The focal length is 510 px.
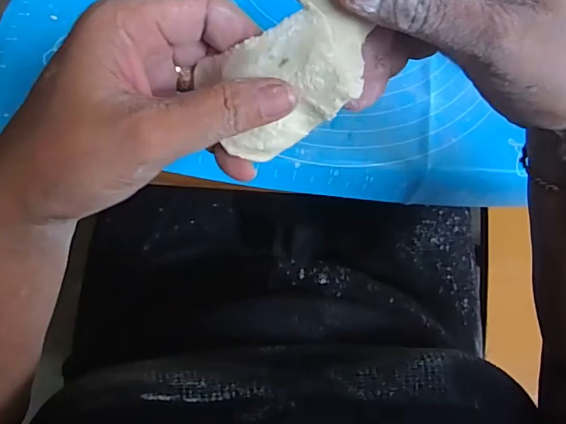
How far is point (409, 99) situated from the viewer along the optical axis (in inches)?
13.87

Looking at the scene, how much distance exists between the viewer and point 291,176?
0.34 meters

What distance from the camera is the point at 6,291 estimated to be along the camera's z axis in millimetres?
187

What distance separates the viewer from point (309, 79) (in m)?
0.18

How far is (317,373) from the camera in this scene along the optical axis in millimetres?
261

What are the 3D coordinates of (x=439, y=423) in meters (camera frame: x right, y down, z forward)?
(0.078, 0.107, 0.228)

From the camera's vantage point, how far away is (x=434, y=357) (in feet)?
0.89

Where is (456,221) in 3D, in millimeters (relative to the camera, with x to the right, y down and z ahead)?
(190, 14, 534)

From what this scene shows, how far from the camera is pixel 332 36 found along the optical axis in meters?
0.17

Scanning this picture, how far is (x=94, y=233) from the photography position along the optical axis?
505 mm

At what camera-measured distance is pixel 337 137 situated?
33.9cm
